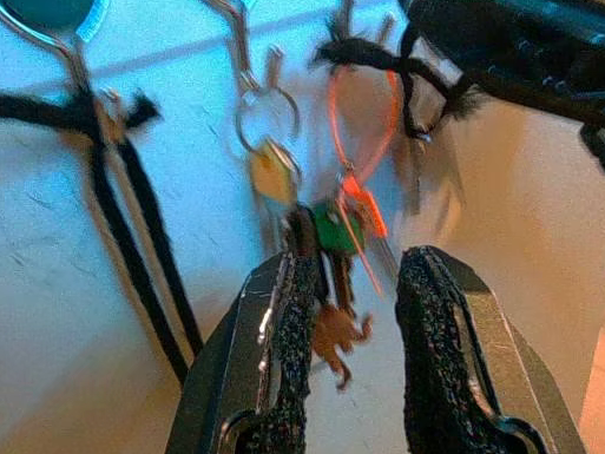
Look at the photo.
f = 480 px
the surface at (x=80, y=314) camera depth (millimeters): 116
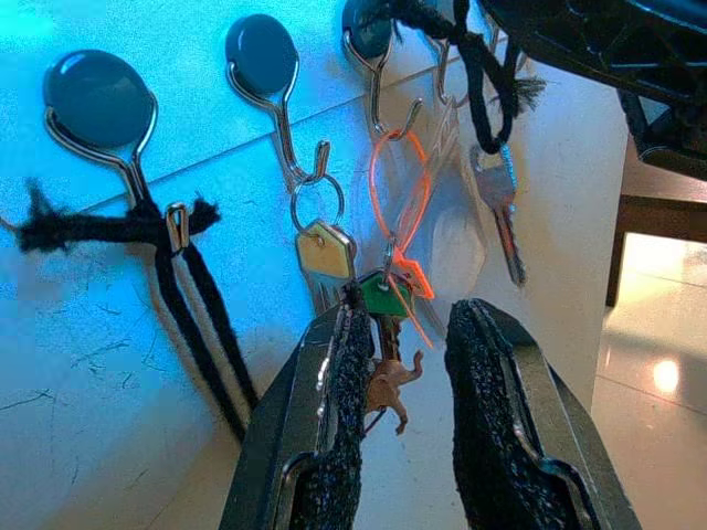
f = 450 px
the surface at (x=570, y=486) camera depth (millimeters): 62
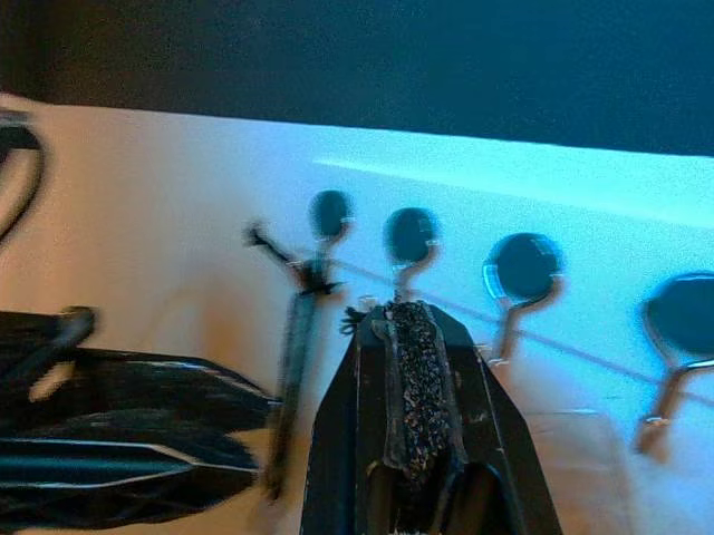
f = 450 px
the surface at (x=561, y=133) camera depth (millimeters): 138
